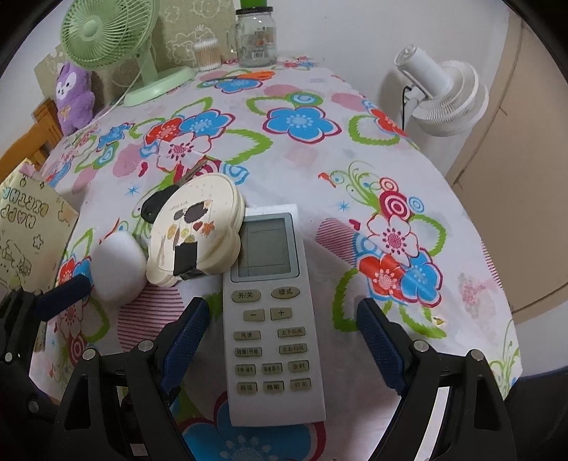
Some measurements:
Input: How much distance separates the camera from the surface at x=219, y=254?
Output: 11 cm
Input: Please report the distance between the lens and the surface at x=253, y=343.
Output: 9 cm
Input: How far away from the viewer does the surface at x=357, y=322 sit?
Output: 11 cm
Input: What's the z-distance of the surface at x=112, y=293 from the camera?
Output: 11 cm
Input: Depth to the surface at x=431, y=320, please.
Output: 11 cm
